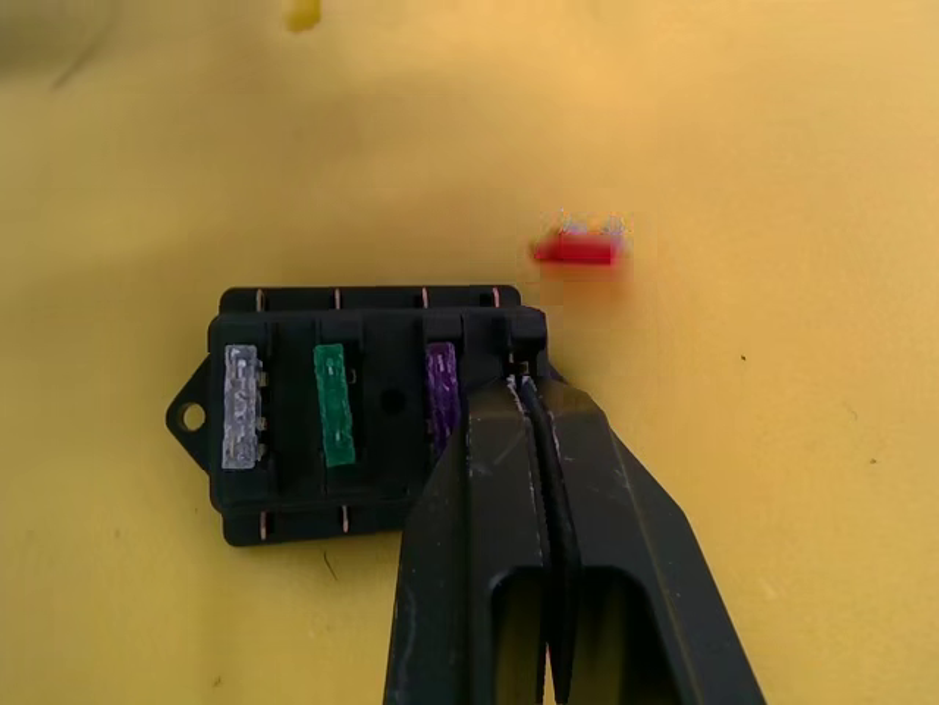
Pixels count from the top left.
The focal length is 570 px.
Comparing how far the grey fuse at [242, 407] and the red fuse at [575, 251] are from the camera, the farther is the red fuse.
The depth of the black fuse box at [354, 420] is 4.5 inches.
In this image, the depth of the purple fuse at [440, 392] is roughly 4.5 inches.
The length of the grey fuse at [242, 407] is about 1.0 inches.
